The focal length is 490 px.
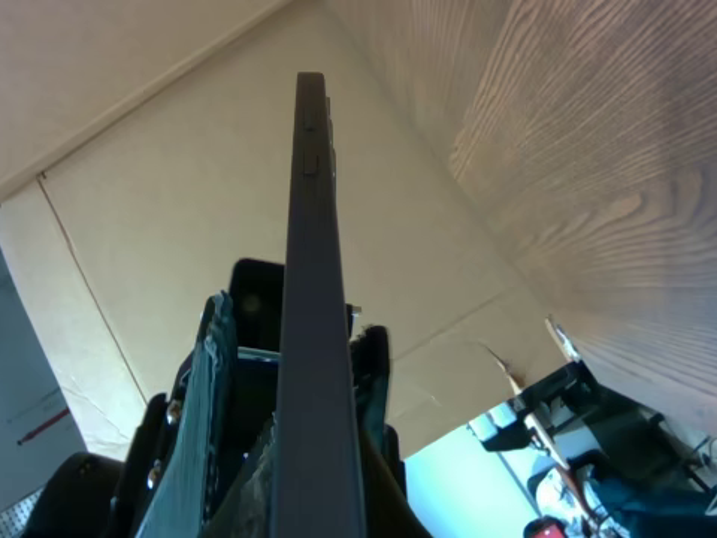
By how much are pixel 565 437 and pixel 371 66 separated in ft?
10.520

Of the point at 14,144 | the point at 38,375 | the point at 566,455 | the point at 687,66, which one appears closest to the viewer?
the point at 687,66

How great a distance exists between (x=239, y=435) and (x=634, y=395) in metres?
0.632

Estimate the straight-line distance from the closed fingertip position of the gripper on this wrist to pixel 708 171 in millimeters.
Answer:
288

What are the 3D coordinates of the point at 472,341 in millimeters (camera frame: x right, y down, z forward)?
(188, 120, 816)

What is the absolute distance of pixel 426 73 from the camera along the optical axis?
1.972 feet

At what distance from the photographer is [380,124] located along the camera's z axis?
832mm

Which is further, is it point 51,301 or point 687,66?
point 51,301

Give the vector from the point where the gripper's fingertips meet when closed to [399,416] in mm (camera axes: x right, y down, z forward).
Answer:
(72, 209, 712)

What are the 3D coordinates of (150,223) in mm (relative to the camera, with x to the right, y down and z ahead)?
(-362, -79, 818)

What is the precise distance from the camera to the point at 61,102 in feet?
2.314

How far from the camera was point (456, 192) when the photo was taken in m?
0.819

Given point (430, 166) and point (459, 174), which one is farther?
point (430, 166)

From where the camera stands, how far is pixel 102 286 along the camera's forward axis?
81.9cm

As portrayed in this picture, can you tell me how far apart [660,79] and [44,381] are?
305.9cm

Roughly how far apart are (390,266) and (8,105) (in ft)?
2.019

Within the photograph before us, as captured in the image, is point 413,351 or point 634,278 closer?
point 634,278

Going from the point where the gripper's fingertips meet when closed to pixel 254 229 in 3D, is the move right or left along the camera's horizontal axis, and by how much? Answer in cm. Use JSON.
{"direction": "left", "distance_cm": 17.1}

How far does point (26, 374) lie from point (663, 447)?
3.797 m

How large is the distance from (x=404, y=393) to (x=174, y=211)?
0.498m

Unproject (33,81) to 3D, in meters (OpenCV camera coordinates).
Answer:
(-0.450, -0.260, 0.637)

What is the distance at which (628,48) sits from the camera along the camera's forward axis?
10.87 inches

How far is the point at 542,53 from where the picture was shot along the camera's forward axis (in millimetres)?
352

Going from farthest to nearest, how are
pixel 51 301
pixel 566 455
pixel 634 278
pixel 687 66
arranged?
pixel 566 455 > pixel 51 301 > pixel 634 278 > pixel 687 66

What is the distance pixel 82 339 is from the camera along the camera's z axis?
0.819 m

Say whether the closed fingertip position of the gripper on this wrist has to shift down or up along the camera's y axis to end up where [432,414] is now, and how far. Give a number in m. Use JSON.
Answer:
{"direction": "down", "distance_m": 0.206}

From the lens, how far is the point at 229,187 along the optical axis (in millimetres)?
818
